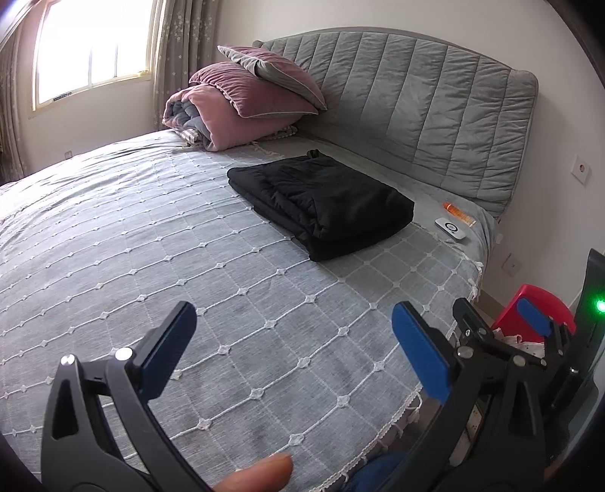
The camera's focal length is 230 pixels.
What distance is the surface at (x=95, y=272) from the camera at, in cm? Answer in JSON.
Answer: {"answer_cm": 30.7}
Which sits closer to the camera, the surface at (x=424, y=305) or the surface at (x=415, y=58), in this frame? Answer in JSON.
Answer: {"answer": "surface at (x=424, y=305)"}
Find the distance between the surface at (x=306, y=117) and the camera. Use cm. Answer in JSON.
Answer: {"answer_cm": 113.9}
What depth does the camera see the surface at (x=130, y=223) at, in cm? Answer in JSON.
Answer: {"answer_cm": 43.4}
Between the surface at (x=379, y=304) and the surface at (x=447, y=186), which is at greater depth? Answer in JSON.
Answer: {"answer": "surface at (x=447, y=186)"}
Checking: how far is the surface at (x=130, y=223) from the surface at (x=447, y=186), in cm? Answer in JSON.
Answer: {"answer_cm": 103.2}
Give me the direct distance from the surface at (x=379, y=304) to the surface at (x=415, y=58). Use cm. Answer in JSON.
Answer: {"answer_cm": 98.5}
